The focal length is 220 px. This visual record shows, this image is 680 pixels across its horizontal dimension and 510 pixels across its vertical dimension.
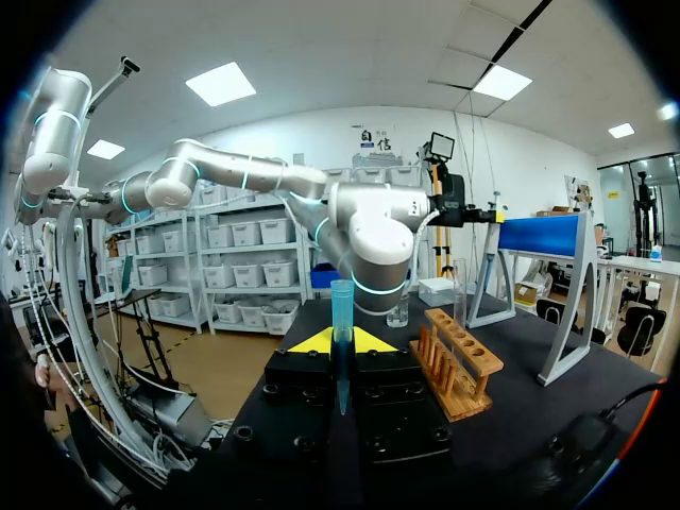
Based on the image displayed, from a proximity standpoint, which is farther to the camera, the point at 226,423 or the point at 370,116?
the point at 370,116

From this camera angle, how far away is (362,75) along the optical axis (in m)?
1.80

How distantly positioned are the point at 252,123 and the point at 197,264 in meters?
1.99

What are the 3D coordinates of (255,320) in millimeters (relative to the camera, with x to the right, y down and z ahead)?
(-901, 733, 2065)

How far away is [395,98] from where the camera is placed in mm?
2229

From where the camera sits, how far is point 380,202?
0.40m

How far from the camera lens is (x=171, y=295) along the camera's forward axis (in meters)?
2.35

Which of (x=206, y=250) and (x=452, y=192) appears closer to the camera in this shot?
(x=452, y=192)

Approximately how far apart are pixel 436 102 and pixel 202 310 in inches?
154.47

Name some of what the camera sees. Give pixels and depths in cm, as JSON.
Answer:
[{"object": "tube rack", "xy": [462, 372], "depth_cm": 29.7}]

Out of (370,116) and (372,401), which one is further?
(370,116)

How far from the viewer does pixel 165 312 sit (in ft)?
7.09

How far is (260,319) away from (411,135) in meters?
2.72

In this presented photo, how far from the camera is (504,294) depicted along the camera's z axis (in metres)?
2.44

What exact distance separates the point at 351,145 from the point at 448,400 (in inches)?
104.56

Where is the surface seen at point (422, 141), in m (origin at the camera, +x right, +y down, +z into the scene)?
(0.967, -1.320, 2.450)

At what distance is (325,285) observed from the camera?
1988 millimetres

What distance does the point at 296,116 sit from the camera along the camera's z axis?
2459 mm
